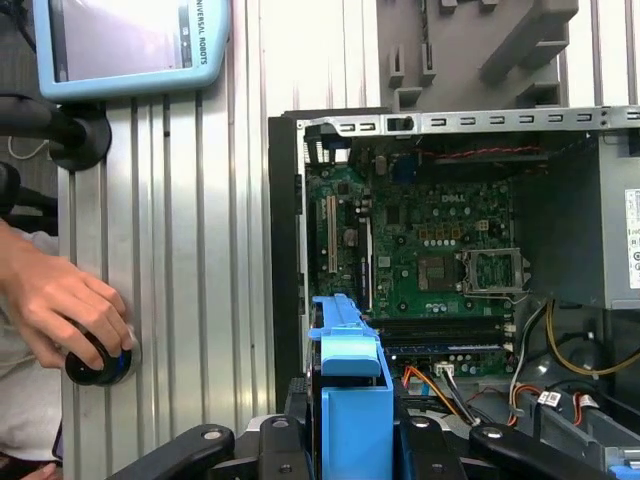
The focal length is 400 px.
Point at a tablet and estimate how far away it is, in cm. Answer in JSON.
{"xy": [103, 49], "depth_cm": 45.9}
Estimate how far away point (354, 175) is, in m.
0.453
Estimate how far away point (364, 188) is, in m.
0.453
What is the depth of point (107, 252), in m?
0.487
